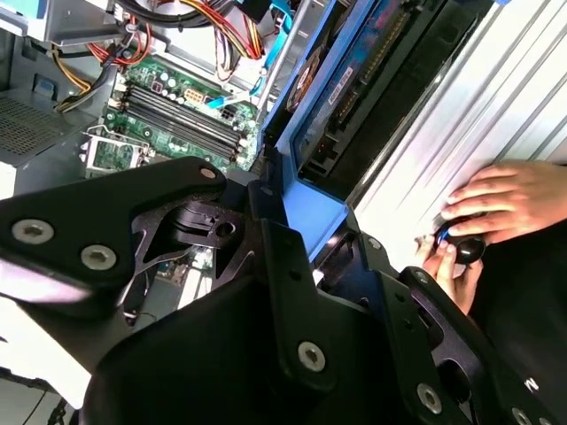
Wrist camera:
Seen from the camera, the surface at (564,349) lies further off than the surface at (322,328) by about 453 millimeters.
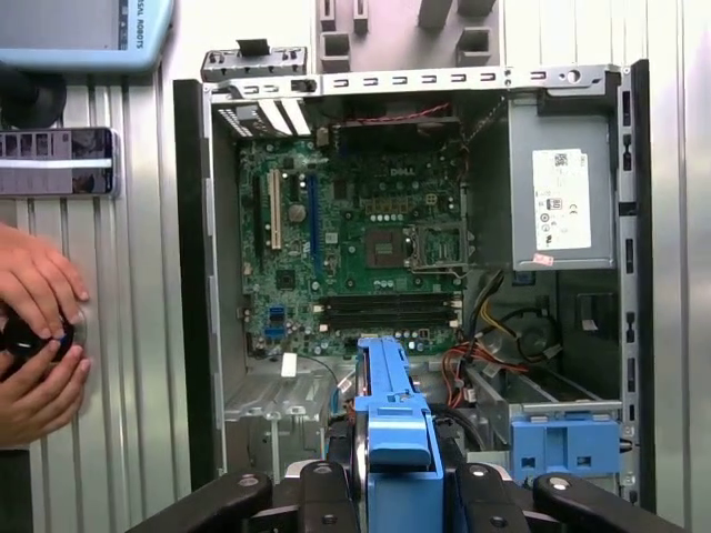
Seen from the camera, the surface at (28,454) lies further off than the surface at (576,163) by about 182 millimeters.
